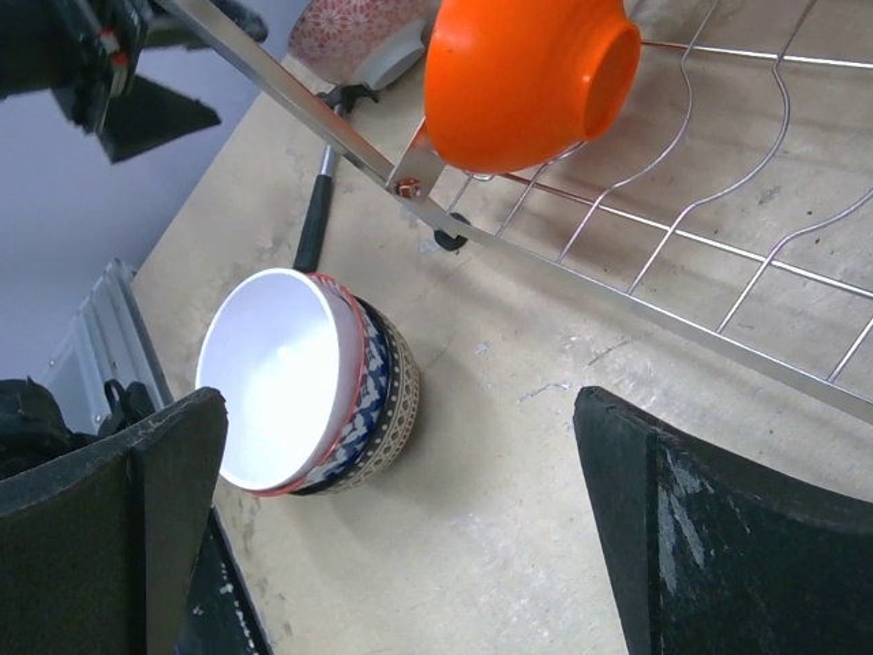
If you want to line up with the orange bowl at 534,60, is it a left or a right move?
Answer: right
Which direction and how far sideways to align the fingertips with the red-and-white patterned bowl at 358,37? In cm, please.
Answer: left: 3.1 cm
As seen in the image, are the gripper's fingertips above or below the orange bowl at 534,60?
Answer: below
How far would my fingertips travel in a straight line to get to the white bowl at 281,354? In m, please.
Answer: 0.202 m
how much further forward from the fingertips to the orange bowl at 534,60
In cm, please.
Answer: 14.4 cm
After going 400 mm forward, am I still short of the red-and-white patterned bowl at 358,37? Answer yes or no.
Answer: no
